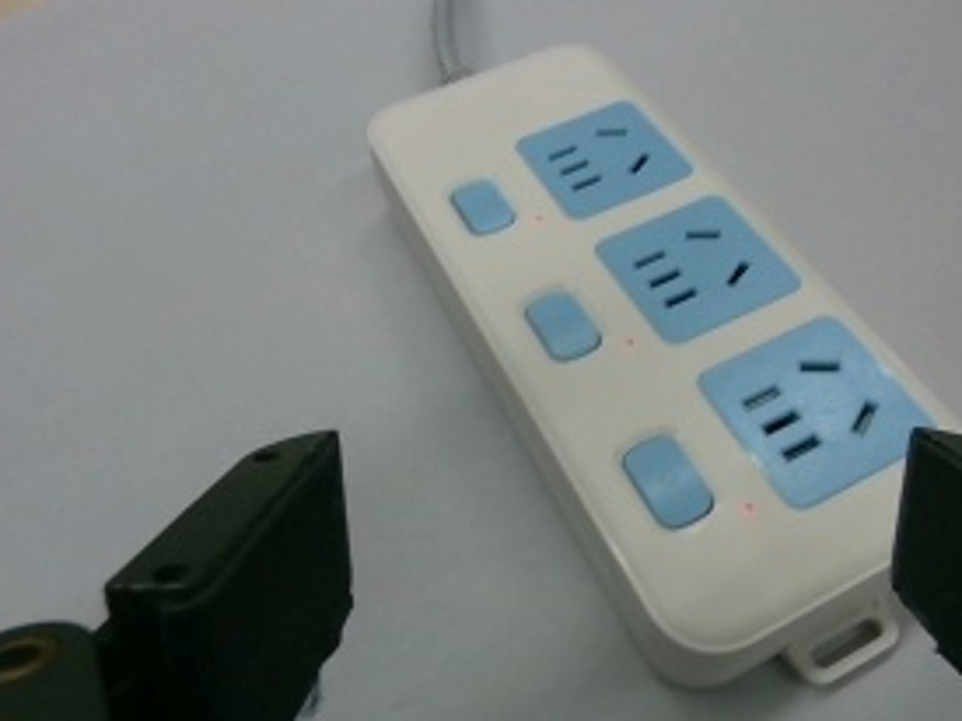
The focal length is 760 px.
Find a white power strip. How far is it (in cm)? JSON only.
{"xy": [715, 404], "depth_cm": 14.8}
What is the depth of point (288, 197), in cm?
23.0
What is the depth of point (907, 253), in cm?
20.5
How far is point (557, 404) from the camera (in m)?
0.151
